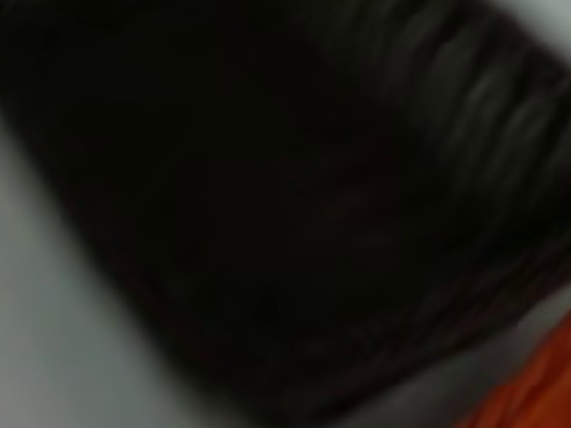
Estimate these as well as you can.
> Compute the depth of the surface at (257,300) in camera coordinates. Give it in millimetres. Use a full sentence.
Along the camera's viewing axis, the surface at (257,300) is 444 mm out.
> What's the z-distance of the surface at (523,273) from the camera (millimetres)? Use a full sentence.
The range from the camera to the surface at (523,273) is 377 mm.
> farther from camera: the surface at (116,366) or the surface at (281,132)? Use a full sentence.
Comparing how far the surface at (116,366) and the surface at (281,132) are from the camera, the farther is the surface at (281,132).
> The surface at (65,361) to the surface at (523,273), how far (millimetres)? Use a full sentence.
The estimated distance from the surface at (523,273) to the surface at (65,361) is 167 mm.
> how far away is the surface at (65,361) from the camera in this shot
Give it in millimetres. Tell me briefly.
The surface at (65,361) sits 398 mm from the camera.
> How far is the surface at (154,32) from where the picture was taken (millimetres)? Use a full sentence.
The range from the camera to the surface at (154,32) is 533 mm.
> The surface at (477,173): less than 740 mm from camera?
Yes
